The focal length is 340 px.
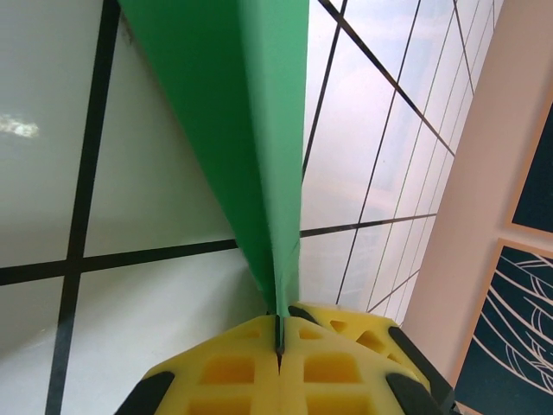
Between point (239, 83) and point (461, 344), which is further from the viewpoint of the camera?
point (461, 344)

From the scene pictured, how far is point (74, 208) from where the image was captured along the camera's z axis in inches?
3.06

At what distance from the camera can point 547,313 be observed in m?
0.57

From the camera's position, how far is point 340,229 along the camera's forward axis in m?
0.22

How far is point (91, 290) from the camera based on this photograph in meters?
0.09

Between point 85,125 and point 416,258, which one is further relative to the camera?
point 416,258

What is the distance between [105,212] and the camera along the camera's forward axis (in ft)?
0.28

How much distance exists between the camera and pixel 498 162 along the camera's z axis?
0.59m

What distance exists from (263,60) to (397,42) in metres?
0.14

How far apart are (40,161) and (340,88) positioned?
13.6 centimetres

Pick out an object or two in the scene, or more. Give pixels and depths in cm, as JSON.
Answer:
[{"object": "paper", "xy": [243, 130], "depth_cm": 10.3}]

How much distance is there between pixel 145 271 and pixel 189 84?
0.178 ft

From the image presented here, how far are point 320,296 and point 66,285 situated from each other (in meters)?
0.17

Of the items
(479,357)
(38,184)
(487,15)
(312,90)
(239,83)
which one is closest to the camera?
(38,184)

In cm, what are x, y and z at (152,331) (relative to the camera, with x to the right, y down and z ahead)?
(-3.9, 3.9, 10.9)

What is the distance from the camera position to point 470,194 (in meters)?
0.61

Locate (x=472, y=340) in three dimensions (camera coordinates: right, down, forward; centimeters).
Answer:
(36.2, 24.0, 62.2)

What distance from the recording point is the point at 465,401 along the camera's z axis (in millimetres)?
632
